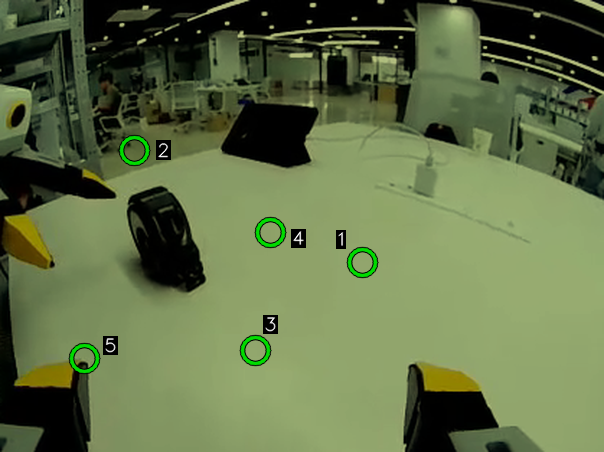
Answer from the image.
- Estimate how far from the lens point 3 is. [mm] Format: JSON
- {"value_mm": 224}
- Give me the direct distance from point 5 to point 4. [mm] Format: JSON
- {"value_mm": 260}
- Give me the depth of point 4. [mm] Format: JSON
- {"value_mm": 384}
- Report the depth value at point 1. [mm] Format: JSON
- {"value_mm": 335}
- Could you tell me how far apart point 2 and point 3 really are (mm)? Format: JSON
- {"value_mm": 3826}
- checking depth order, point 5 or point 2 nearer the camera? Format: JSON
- {"value": "point 5"}
